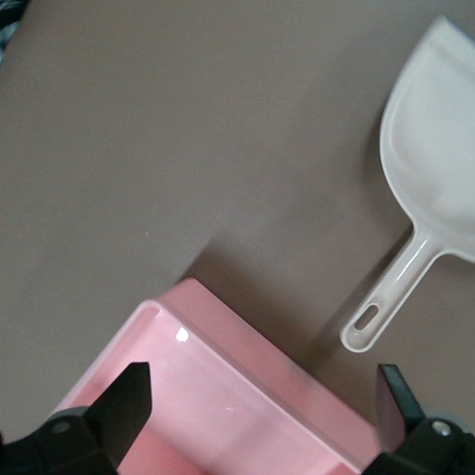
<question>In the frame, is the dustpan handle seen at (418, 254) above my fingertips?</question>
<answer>yes</answer>
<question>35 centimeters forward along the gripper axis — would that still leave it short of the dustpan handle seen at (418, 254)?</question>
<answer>no</answer>
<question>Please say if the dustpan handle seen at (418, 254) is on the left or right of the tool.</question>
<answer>right</answer>
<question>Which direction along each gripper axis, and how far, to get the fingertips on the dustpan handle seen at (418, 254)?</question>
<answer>13.3 centimeters to the right, 3.2 centimeters up and 20.3 centimeters forward</answer>
